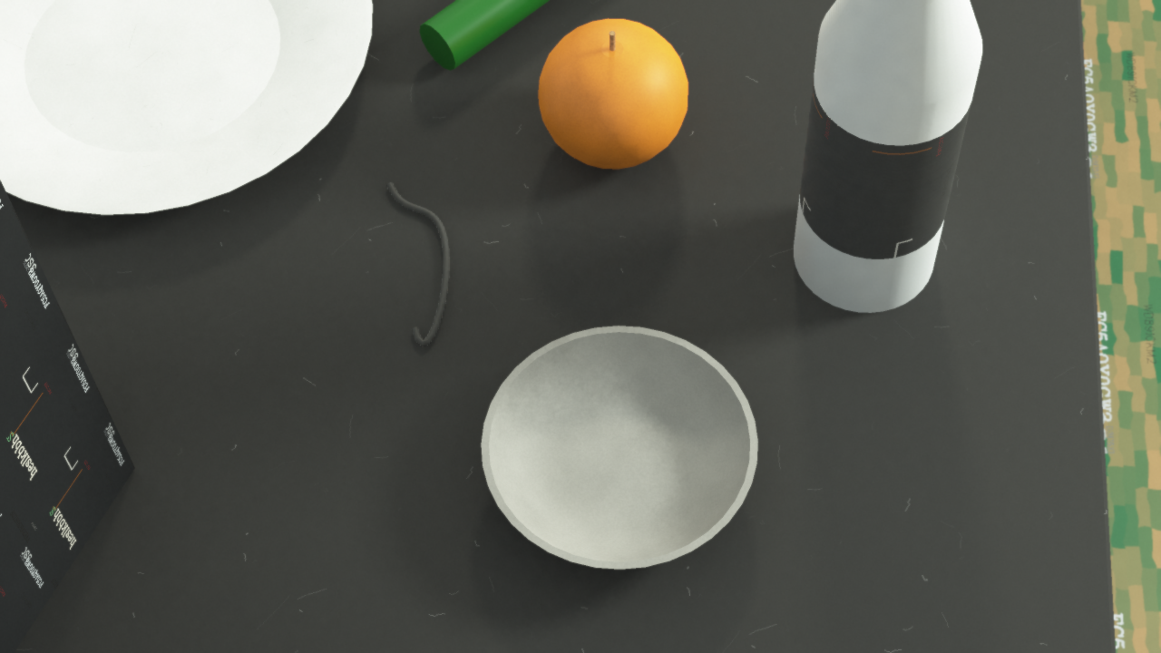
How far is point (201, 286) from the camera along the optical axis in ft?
2.73

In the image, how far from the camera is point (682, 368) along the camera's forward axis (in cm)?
78.6

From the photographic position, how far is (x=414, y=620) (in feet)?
2.45

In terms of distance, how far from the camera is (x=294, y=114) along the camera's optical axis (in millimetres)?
863

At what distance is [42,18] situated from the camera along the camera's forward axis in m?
0.91

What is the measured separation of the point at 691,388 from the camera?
2.575 feet

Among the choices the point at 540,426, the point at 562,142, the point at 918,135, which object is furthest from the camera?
the point at 562,142

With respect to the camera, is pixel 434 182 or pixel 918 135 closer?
pixel 918 135

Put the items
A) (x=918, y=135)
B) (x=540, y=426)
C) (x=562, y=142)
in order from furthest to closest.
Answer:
1. (x=562, y=142)
2. (x=540, y=426)
3. (x=918, y=135)

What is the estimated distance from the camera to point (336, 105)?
2.817 ft

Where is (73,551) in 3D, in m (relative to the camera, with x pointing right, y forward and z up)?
(-0.198, 0.760, -0.088)

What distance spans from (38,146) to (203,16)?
0.335 ft

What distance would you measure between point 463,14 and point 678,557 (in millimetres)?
284

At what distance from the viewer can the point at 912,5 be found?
674mm

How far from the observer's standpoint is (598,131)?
0.82 meters

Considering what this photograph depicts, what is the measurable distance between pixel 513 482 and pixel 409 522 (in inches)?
1.77

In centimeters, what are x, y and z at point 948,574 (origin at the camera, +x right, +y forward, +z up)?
(14.2, 75.1, -9.6)

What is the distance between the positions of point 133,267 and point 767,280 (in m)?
0.27

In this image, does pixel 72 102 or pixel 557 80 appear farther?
pixel 72 102

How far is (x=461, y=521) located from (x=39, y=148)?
26.5 cm

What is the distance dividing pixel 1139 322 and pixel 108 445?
129.9 centimetres

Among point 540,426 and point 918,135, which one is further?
point 540,426

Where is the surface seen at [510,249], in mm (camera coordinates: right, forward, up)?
(-30, 838, 33)
